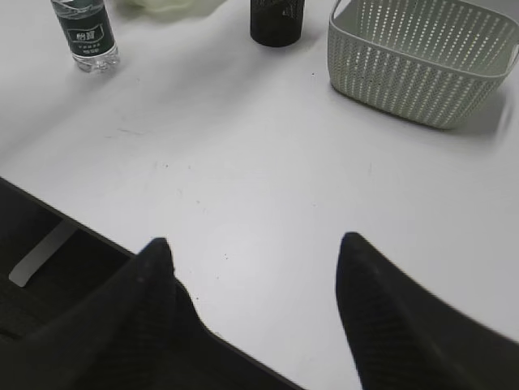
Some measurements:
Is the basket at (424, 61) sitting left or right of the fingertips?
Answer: right
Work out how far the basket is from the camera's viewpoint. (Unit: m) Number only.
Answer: 0.412
